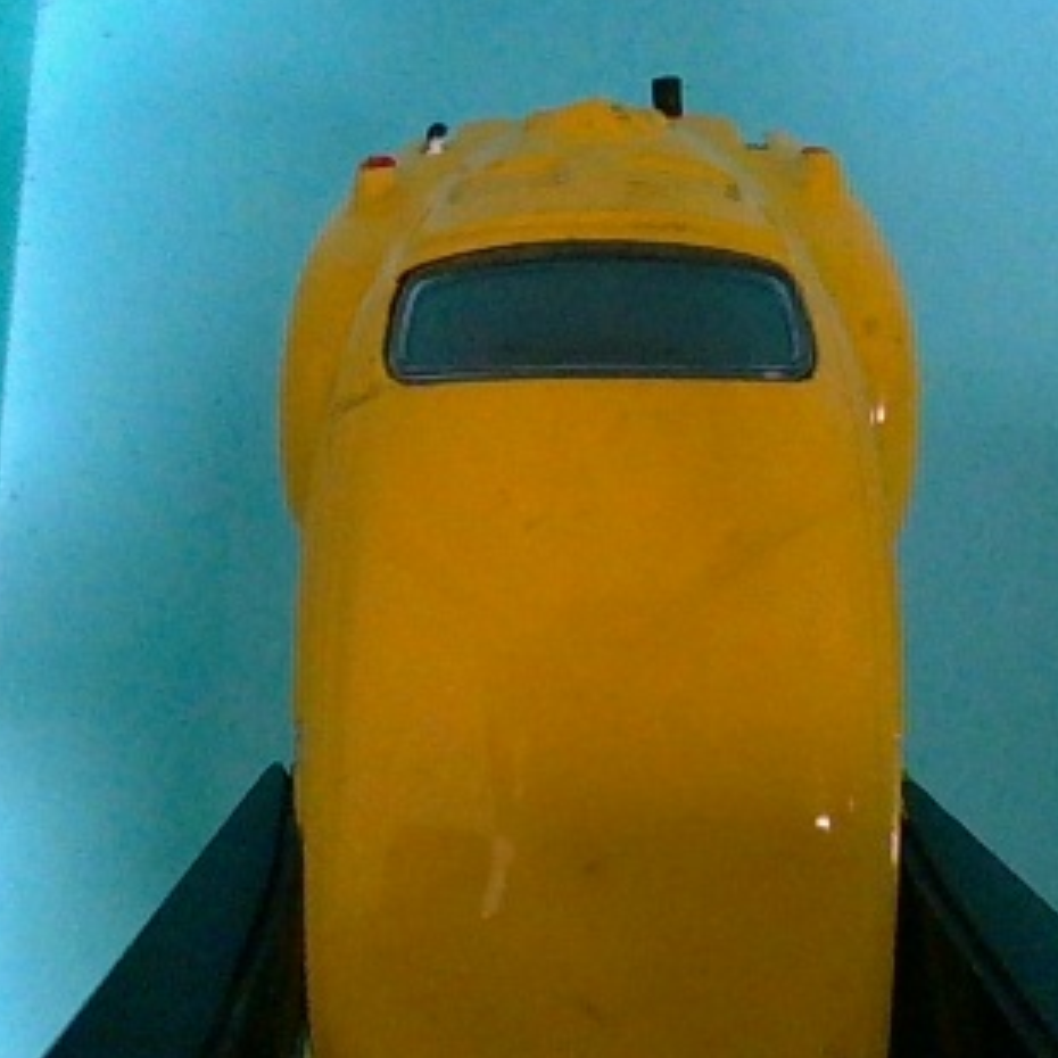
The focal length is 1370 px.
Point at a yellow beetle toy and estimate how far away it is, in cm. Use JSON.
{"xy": [598, 680], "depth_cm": 7.7}
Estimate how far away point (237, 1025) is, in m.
0.07
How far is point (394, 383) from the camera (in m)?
0.08
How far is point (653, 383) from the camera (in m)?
0.08
